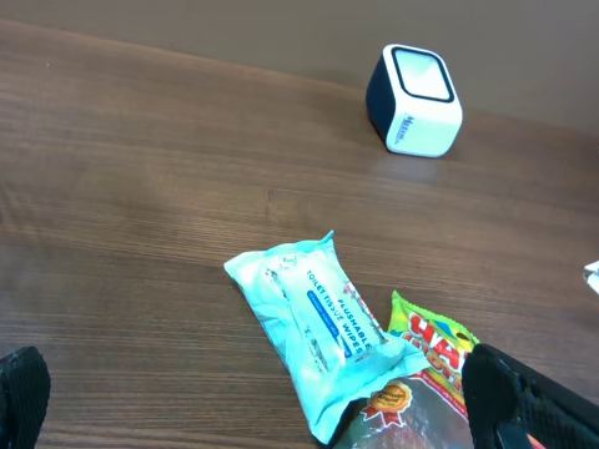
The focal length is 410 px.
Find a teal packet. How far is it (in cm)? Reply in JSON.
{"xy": [345, 357], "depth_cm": 22.0}
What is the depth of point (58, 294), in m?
0.26
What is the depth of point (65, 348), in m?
0.23
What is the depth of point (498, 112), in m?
0.65
